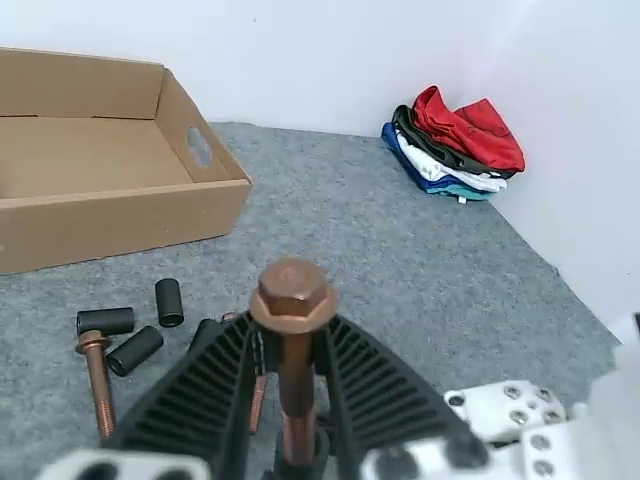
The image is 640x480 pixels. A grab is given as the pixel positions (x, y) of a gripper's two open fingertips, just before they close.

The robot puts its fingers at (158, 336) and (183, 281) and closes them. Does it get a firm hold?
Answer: No

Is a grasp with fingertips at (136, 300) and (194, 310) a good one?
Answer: Yes

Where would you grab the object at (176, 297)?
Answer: [[139, 305], [191, 305]]

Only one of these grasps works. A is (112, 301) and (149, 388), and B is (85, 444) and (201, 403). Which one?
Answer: A

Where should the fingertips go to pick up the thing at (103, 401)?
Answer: [[66, 379], [178, 348]]

